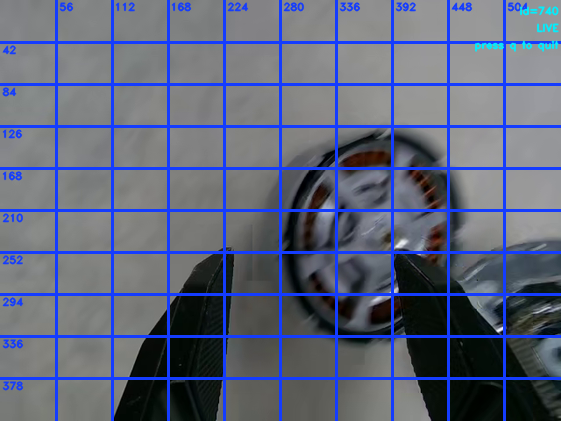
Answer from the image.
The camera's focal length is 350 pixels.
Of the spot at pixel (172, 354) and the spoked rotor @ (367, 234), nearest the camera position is the spot at pixel (172, 354).
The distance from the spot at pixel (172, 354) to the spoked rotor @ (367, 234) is 3.6 inches.
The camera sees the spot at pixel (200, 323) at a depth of 2.8 inches.
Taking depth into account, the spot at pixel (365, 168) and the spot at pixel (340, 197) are 0.6 inches apart.
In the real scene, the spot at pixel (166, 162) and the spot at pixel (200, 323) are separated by 3.3 inches, point to point.
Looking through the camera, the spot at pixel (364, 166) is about 5.4 inches away.
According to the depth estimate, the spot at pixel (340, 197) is 5.2 inches from the camera.
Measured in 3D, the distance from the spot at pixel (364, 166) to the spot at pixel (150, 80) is 3.6 inches.
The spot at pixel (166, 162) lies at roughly 5.4 inches from the camera.
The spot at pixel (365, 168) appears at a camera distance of 5.4 inches.
